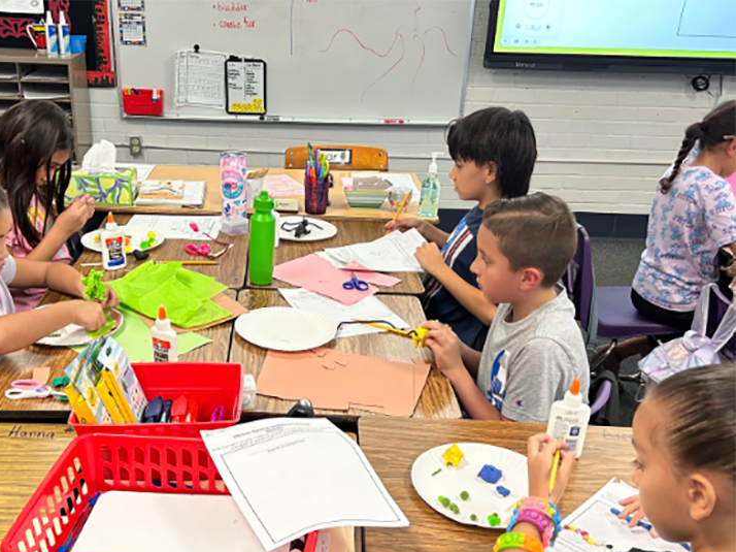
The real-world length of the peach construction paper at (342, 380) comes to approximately thirty-one centimetres.
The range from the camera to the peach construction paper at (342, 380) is one hundred ninety-one centimetres.
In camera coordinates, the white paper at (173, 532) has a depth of one hundred forty-four centimetres.
